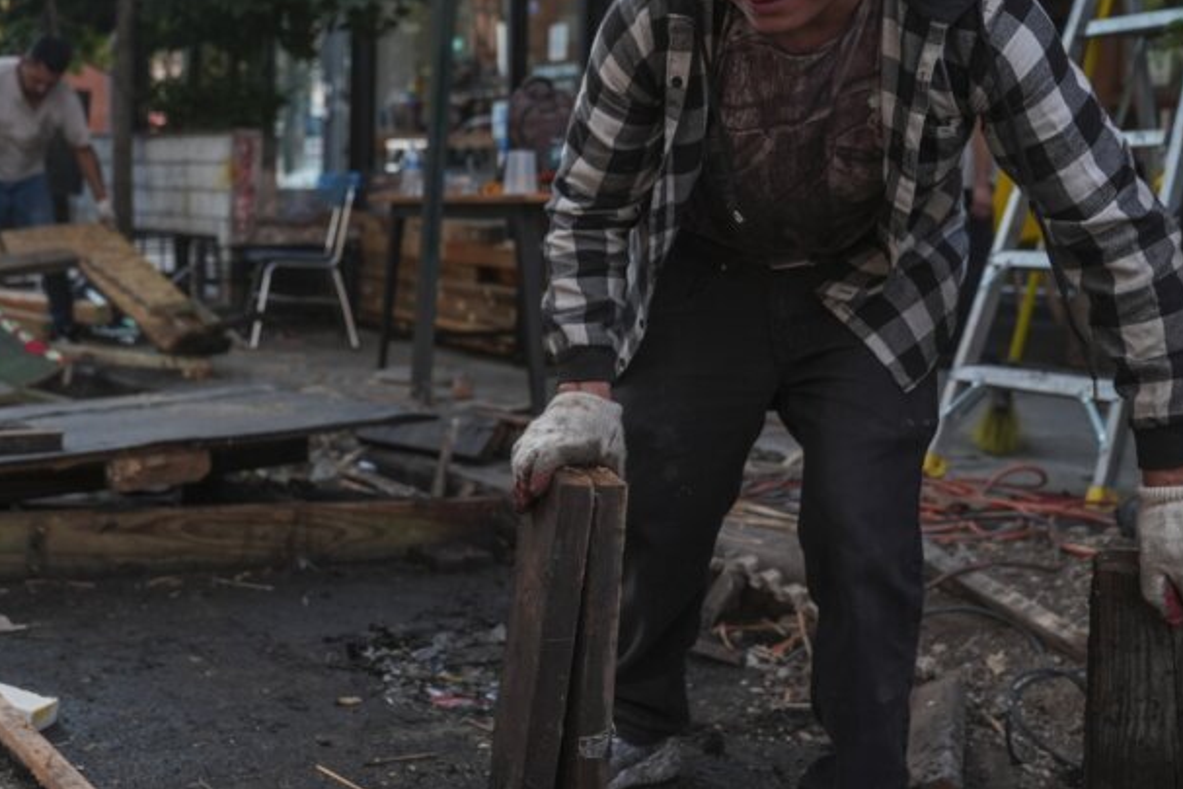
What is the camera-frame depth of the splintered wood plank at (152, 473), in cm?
475.4
